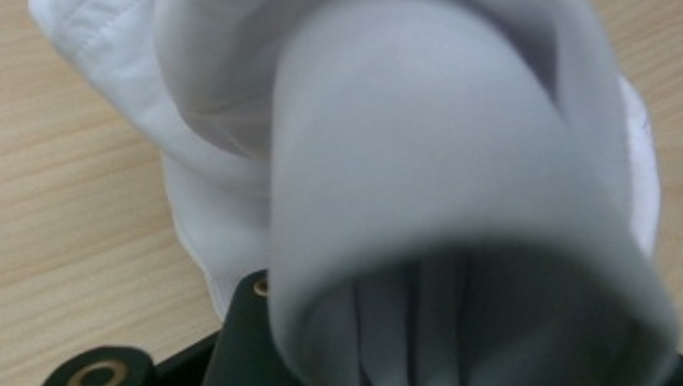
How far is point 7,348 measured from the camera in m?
0.13

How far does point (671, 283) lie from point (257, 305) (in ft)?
0.49

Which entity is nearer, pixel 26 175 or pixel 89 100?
pixel 26 175

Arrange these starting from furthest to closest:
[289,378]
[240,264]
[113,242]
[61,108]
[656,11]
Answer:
1. [656,11]
2. [61,108]
3. [113,242]
4. [240,264]
5. [289,378]

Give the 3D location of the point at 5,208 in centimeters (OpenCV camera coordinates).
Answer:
(-11.1, 0.5, 15.6)

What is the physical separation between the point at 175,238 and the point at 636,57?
0.728ft

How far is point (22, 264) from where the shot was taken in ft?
0.48

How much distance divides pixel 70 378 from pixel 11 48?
18.9 centimetres

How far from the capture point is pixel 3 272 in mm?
144

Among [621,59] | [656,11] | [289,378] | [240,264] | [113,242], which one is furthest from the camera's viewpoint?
[656,11]

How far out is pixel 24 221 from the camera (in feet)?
0.51

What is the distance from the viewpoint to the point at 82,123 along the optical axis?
177 mm

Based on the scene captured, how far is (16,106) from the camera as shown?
179 mm

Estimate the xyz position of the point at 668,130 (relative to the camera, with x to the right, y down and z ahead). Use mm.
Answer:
(140, -27, 194)

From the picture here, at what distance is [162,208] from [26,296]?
0.150ft

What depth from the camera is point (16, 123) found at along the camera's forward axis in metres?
0.17

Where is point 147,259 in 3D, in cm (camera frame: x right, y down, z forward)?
(-6.1, 2.1, 15.0)

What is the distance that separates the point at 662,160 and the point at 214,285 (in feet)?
0.58

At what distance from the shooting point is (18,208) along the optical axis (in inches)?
6.16

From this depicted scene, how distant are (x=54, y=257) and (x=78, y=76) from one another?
3.19 inches

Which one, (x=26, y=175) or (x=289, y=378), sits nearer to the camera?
(x=289, y=378)

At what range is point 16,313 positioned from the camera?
13.8cm

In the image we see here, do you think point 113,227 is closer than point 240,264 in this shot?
No
